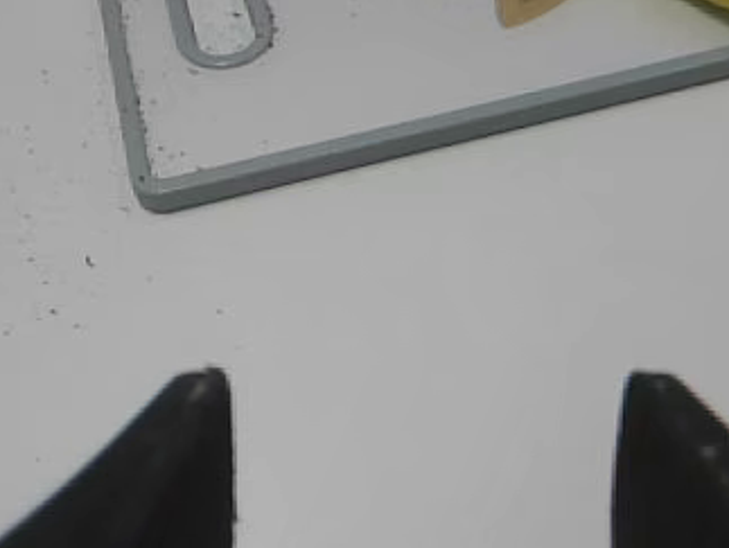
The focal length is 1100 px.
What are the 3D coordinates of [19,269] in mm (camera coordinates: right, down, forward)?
(-124, -2, 404)

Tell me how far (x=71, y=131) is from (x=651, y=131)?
8.90 inches

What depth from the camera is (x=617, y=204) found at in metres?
0.401

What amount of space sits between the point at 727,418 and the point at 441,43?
0.185 metres

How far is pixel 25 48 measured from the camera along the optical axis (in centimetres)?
46.4

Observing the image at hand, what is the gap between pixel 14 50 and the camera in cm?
46.4

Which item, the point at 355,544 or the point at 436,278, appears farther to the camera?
the point at 436,278

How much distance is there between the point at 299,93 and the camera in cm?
43.3

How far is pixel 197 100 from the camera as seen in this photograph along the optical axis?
43.6cm

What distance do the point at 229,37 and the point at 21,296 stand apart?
0.136 metres

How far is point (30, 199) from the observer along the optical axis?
1.381 ft

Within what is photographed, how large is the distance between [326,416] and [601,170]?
139 millimetres

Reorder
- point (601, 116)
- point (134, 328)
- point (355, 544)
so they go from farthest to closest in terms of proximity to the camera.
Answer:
point (601, 116), point (134, 328), point (355, 544)

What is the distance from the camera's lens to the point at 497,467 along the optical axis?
0.351 m

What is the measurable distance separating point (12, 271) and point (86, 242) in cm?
2.7

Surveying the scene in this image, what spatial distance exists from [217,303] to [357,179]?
0.072 meters

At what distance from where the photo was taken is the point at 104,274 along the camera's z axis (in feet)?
1.314

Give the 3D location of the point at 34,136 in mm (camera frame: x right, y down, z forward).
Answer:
(-129, -54, 438)

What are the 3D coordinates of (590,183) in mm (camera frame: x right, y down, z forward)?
(84, -33, 406)

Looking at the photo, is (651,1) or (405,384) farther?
(651,1)

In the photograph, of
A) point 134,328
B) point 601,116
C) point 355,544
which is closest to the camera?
point 355,544

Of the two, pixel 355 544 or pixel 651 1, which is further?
pixel 651 1

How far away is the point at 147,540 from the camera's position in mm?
90
